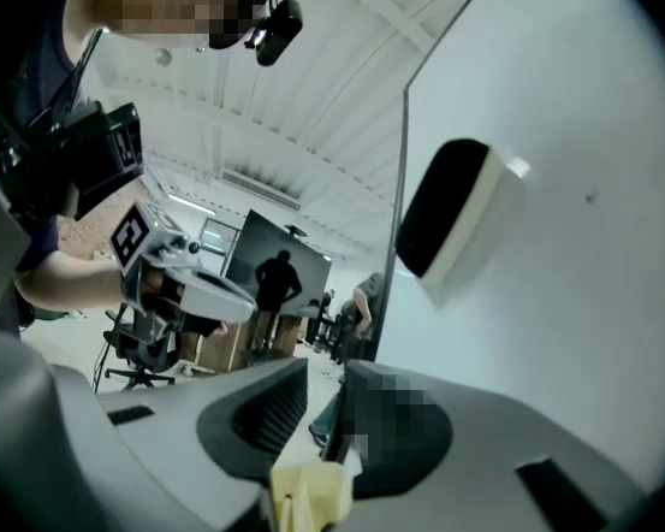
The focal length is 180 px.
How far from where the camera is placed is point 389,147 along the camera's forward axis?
1.796 metres

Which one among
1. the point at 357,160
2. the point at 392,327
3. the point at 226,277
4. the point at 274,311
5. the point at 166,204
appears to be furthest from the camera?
the point at 166,204

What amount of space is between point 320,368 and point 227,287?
338.3 centimetres

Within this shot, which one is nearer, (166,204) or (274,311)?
(274,311)

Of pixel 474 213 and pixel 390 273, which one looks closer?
pixel 474 213

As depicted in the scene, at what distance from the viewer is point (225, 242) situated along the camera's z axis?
4156 millimetres

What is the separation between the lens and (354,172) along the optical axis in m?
2.337

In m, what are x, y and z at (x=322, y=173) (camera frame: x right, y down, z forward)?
(-0.123, -1.206, 2.237)

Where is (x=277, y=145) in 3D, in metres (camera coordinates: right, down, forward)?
(-0.662, -1.464, 1.917)

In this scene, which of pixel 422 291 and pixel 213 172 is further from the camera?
pixel 213 172

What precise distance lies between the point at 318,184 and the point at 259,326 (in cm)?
226.2

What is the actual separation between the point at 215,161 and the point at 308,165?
1.813m

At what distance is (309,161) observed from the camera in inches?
84.20

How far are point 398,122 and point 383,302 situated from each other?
1997 mm

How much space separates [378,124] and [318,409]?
3.138 meters

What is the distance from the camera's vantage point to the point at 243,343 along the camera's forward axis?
70.09 inches

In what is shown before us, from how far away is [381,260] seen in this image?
4460 millimetres

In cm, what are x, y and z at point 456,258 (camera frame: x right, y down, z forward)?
(9.2, -0.6, 12.1)

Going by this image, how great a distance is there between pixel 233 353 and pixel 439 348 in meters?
2.181

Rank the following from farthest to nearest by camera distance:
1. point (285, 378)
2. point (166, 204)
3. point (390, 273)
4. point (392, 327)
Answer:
point (166, 204)
point (390, 273)
point (392, 327)
point (285, 378)

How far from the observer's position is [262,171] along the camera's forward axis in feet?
8.834

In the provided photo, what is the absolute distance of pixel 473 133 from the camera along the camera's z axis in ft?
0.400

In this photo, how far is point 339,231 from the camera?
14.244 feet
